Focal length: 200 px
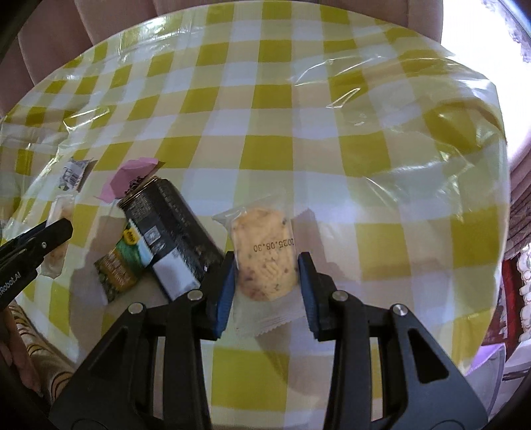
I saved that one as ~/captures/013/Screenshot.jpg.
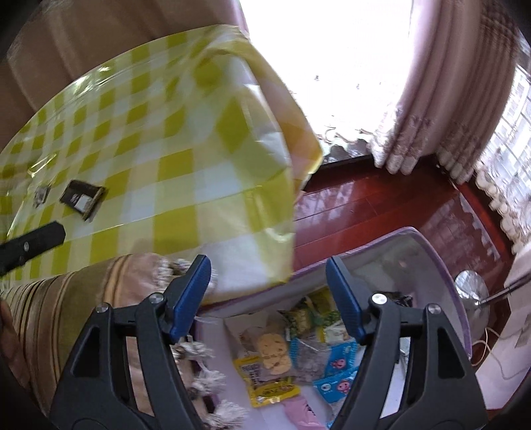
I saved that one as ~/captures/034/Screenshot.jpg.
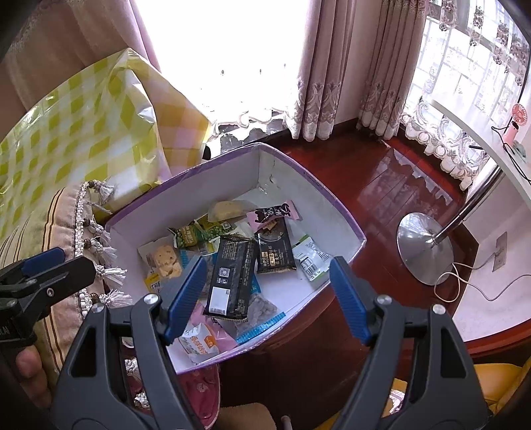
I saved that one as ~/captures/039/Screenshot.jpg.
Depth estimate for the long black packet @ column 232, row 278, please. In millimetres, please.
269 mm
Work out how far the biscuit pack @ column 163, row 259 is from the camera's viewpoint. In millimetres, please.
294 mm
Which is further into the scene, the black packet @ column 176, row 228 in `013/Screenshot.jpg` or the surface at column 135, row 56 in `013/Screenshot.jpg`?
The surface at column 135, row 56 in `013/Screenshot.jpg`
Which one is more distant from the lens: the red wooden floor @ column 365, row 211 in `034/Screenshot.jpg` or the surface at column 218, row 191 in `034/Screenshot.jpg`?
The red wooden floor @ column 365, row 211 in `034/Screenshot.jpg`
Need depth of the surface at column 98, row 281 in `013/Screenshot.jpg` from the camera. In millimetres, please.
125 mm
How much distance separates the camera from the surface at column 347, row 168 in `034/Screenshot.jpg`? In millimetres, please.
1113 mm
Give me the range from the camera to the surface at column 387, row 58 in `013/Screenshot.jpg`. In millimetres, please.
183 mm
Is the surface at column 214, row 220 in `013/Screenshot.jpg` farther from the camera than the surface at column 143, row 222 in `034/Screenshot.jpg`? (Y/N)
N
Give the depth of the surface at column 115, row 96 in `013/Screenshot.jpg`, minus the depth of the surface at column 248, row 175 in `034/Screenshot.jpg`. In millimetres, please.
49 mm
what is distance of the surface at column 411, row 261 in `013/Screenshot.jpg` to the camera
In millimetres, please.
153 mm
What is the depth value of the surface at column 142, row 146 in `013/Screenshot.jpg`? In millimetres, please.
233 mm
